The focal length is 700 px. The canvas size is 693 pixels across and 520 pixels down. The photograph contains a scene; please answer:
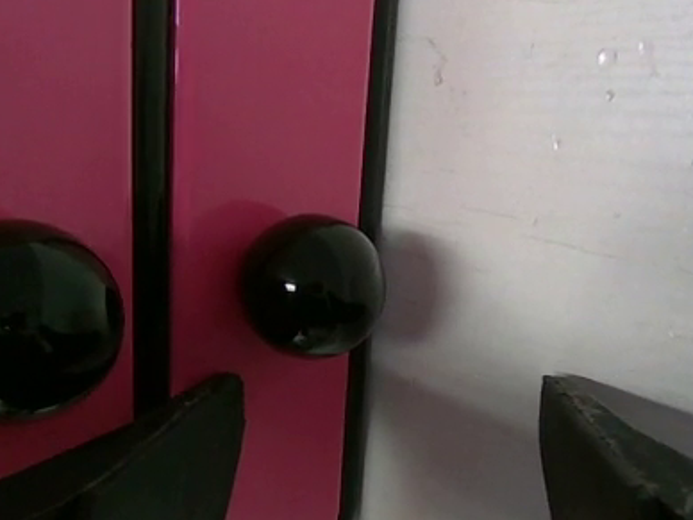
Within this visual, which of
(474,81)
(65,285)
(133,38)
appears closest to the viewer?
(65,285)

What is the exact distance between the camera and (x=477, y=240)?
0.159m

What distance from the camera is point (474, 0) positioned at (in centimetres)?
15.6

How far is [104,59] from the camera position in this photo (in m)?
0.123

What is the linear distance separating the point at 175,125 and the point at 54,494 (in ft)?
0.238

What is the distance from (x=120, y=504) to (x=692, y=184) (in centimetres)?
10.8

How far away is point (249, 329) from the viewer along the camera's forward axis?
15.2cm

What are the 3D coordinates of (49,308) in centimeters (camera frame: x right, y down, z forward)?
(-4.1, 0.7, 10.2)

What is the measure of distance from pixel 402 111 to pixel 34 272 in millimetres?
98

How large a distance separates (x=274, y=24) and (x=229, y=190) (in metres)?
0.034

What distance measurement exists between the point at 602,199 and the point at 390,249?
58mm

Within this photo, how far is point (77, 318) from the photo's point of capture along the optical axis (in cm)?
10.5

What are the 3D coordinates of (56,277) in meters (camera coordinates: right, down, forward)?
(-0.041, 0.003, 0.103)

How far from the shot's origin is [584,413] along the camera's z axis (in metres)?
0.113

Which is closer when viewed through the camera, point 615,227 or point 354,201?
point 615,227

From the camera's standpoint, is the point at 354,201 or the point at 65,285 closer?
the point at 65,285

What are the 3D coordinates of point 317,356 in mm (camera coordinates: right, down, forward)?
(-6, 20, 146)

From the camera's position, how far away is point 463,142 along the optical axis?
160 mm

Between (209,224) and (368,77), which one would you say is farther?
(368,77)

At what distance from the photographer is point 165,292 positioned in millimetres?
138

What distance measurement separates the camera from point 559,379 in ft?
0.451

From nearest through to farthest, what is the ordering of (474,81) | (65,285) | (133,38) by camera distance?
(65,285) → (133,38) → (474,81)
